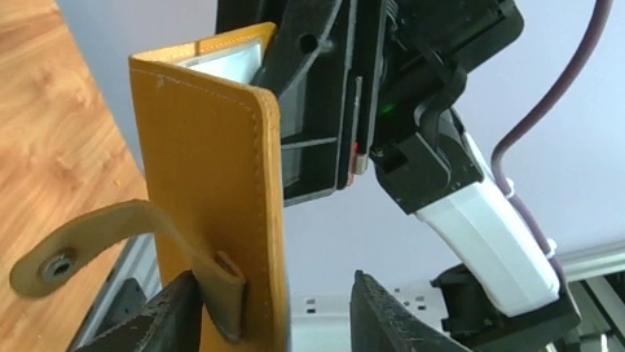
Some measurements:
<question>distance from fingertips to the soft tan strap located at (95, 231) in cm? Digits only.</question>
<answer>5.8</answer>
